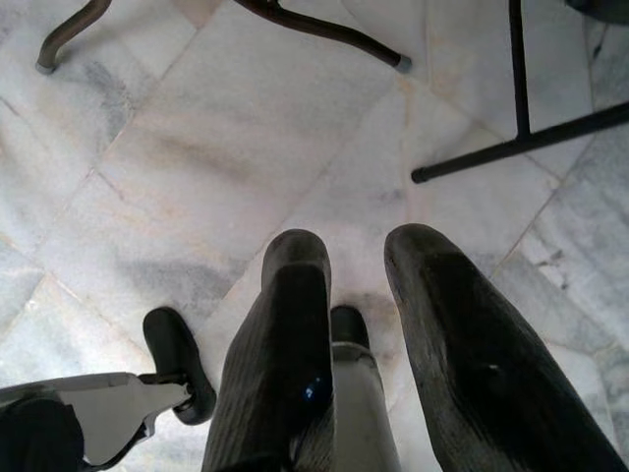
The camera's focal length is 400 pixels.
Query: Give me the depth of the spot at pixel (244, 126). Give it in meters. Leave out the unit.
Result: 0.659
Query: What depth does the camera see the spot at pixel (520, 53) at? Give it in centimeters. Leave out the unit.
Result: 47.5
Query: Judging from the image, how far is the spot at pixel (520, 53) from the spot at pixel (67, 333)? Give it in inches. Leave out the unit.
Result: 31.2
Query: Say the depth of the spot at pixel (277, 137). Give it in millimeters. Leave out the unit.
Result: 654
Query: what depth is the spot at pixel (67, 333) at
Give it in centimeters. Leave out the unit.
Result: 66.4
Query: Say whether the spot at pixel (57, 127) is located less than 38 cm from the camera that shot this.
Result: No.
